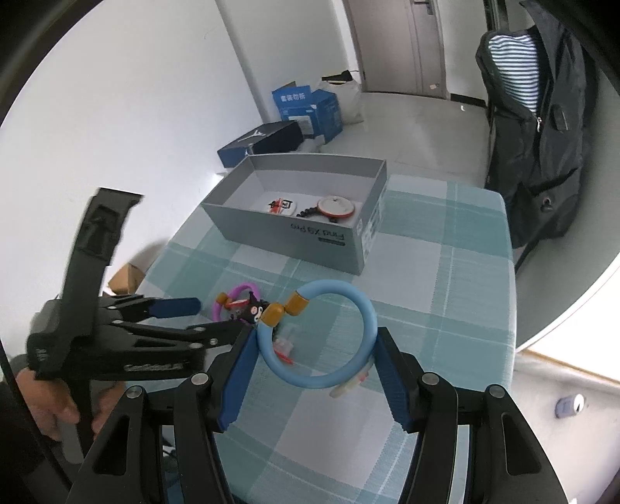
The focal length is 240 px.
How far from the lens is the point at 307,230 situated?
0.626 ft

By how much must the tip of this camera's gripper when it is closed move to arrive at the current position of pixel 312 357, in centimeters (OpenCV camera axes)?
(-0.5, 3.4, 5.3)

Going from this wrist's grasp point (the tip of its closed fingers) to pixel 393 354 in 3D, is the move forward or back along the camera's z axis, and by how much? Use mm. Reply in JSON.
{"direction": "back", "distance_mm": 39}

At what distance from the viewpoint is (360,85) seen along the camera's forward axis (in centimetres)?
185.1

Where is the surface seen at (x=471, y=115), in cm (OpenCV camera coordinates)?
(119.9, -118.5, 127.2)

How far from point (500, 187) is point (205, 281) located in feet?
1.55

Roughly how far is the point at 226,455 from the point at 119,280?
0.91 metres

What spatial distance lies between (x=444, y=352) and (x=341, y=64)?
237.7 centimetres

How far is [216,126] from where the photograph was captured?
0.93 m

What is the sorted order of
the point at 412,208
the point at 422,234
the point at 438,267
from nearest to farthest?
the point at 438,267 < the point at 422,234 < the point at 412,208

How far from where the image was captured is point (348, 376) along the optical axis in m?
0.10

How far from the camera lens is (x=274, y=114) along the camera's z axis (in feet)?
3.98

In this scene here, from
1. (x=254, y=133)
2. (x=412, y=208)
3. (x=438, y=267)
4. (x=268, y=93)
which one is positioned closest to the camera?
(x=438, y=267)

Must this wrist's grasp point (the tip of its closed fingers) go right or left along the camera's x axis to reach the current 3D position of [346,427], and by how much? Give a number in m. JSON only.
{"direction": "right", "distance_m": 0.020}

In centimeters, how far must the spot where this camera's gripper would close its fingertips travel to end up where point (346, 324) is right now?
6.7

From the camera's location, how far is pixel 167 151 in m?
0.78

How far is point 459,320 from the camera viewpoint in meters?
0.17

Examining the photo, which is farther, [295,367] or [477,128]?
[477,128]

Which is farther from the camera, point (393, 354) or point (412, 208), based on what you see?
point (412, 208)

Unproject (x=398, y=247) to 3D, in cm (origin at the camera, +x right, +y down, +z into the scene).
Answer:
(7.9, -2.1, 22.1)

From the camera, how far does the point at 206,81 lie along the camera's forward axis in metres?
0.77

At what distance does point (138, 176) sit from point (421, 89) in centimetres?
232.8

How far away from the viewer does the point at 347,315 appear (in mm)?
196

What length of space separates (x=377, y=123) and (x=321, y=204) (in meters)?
1.47

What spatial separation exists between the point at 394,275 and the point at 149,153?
3.370ft

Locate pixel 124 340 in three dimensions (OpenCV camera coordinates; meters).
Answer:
(-0.107, 0.040, 0.097)
